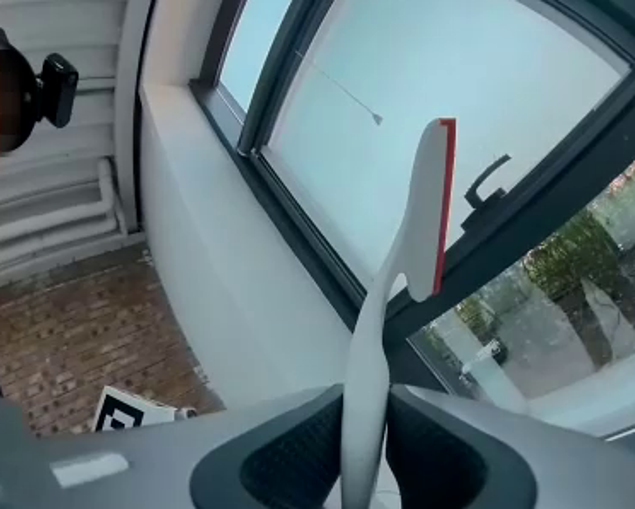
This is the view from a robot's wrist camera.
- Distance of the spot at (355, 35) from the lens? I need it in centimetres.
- 58.6 cm.
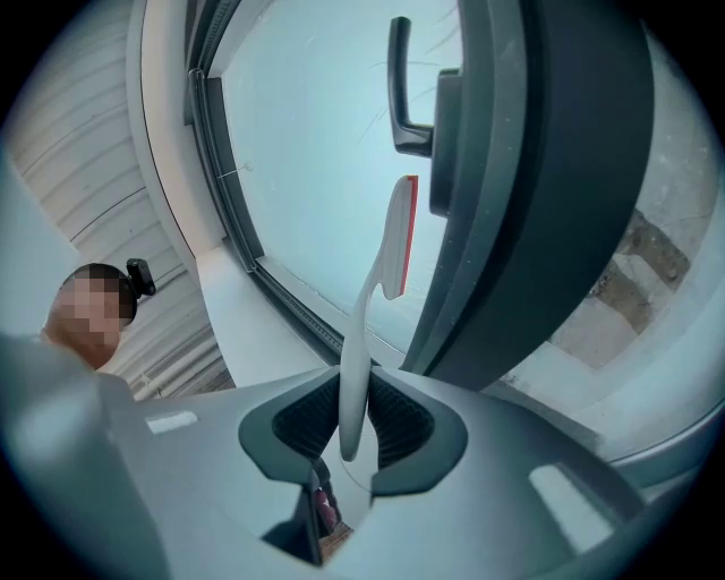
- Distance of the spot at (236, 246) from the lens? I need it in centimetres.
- 60.2 cm.
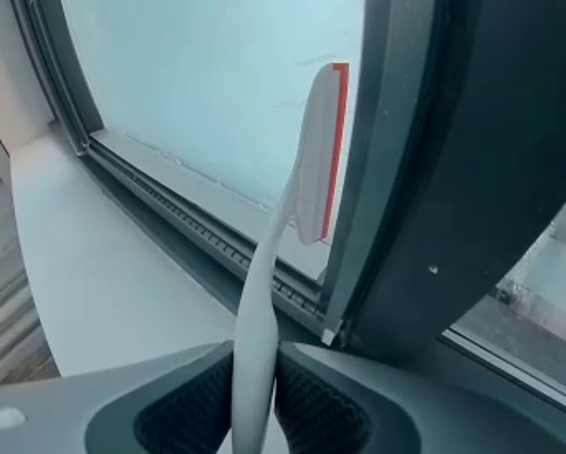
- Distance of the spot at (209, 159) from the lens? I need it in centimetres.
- 34.5 cm.
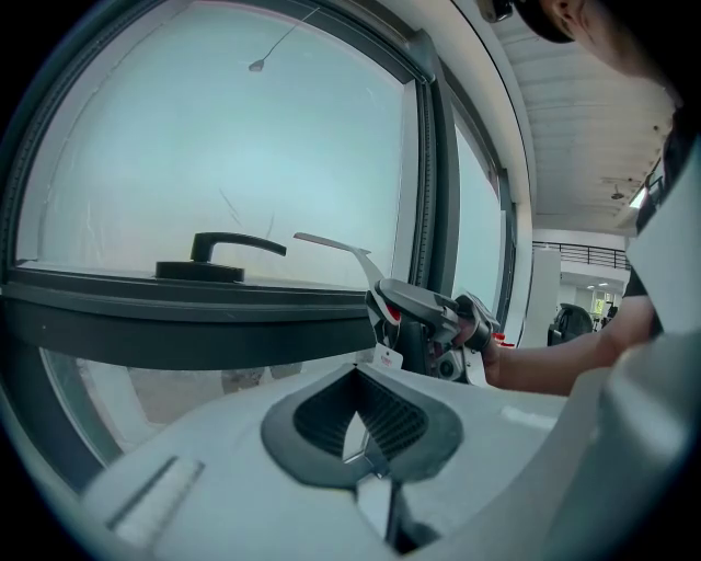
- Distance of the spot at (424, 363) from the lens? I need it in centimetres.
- 17.0 cm.
